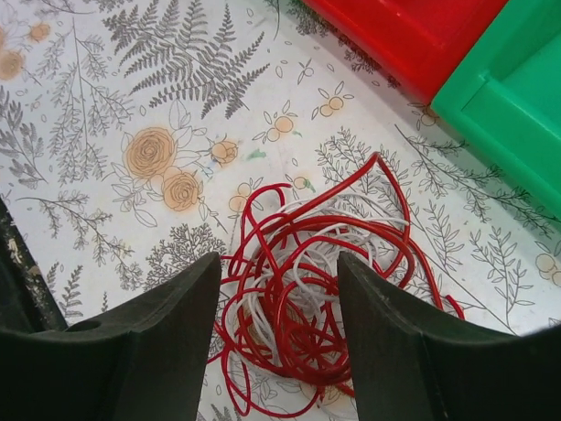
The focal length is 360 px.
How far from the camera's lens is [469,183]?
0.20 metres

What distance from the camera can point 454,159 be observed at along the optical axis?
21.0cm

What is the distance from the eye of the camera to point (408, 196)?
0.21 m

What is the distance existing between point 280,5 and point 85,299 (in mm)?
249

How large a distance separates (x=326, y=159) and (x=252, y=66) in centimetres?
9.1

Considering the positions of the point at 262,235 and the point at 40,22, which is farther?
the point at 40,22

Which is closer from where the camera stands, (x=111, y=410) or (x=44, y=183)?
(x=111, y=410)

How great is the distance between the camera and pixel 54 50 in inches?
11.98

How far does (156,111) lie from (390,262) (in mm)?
195

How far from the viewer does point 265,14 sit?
266 mm

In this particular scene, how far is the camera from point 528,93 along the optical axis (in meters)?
0.21

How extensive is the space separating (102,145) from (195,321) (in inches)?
8.36

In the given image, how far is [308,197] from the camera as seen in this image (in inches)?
8.79

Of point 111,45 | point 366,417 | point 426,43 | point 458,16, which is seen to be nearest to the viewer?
point 366,417

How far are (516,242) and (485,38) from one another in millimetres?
105

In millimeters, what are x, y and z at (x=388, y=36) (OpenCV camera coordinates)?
(60, -96, 198)

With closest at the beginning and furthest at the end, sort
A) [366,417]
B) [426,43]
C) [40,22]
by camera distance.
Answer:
[366,417]
[426,43]
[40,22]

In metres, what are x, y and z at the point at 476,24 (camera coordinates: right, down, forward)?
(0.090, -0.086, 0.165)

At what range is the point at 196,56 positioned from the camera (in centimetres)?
27.0

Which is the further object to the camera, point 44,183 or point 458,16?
point 44,183

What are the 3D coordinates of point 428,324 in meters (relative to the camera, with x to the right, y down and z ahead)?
(0.031, 0.024, 0.075)

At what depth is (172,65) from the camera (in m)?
0.27

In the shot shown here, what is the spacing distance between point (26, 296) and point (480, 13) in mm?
327
